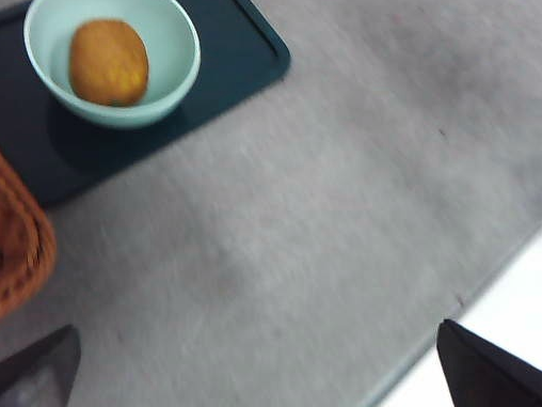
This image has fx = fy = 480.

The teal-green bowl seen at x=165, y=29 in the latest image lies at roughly 40 centimeters from the camera.
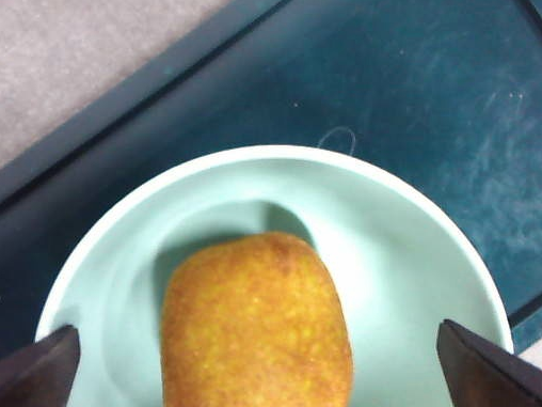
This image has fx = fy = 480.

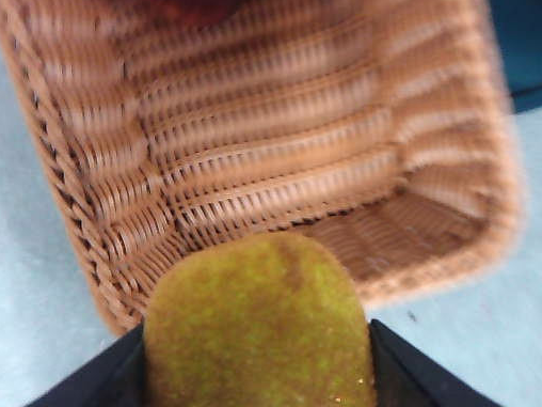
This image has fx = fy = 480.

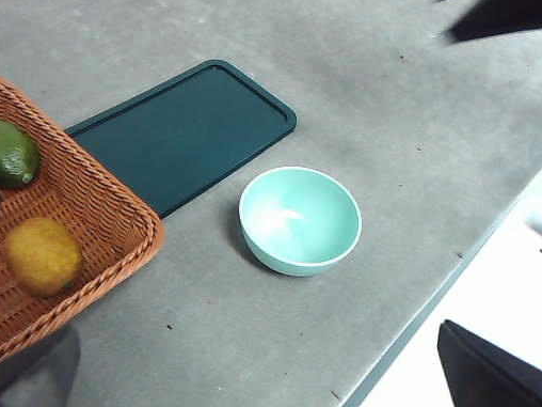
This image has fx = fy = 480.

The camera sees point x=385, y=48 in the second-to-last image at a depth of 24 centimeters.
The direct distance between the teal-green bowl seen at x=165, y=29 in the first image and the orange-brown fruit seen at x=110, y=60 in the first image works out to 6 centimeters.
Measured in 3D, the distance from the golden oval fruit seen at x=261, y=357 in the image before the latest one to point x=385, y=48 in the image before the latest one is 19 centimeters.
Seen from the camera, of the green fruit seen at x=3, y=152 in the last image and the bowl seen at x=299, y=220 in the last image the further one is the bowl.
